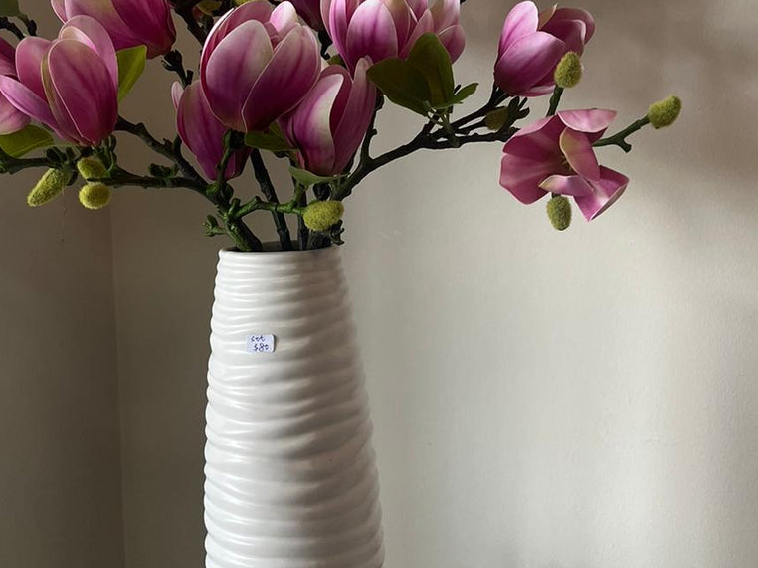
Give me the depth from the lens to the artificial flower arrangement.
98.6 cm
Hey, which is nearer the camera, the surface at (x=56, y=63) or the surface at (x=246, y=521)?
the surface at (x=56, y=63)
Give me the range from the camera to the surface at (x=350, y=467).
111.1 cm
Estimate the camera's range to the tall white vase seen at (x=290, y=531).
109.0 cm
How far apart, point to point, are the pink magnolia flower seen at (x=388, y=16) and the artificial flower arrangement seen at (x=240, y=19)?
10.6 cm
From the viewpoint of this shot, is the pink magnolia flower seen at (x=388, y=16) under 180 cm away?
yes
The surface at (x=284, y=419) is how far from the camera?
109.1 cm
